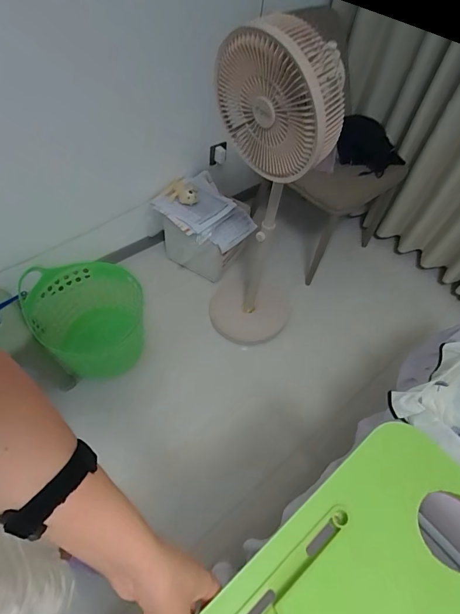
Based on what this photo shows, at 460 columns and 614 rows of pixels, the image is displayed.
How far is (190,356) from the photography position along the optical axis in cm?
148.0

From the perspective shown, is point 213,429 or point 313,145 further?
point 213,429

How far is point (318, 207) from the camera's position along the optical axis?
141.0 centimetres

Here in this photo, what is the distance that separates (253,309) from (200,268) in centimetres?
27.0

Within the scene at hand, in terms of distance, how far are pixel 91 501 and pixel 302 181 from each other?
49.85 inches

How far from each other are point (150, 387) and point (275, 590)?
114.5 cm

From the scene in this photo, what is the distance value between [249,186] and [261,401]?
100.0cm

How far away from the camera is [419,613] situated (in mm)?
391

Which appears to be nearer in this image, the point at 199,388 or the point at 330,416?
the point at 330,416

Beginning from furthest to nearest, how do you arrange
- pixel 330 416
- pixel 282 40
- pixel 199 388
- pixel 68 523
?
1. pixel 199 388
2. pixel 330 416
3. pixel 282 40
4. pixel 68 523

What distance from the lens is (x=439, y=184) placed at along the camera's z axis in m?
1.595

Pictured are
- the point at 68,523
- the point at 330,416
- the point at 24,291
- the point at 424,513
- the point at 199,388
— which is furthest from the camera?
the point at 199,388

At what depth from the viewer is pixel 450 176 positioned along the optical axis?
1.550 metres

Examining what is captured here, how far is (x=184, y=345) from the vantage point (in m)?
1.495

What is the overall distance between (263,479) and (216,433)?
0.772ft

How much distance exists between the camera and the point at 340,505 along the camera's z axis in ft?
1.428

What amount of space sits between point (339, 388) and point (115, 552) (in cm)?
110.0

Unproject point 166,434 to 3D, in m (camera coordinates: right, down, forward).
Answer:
(-0.243, 0.488, 1.404)

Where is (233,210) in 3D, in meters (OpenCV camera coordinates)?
(0.015, -0.371, 1.410)

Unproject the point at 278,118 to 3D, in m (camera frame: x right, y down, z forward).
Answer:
(0.102, -0.395, 0.767)

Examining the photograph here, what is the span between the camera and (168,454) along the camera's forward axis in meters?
1.369

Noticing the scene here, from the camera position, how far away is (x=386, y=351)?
1252mm

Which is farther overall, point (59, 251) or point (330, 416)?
point (59, 251)
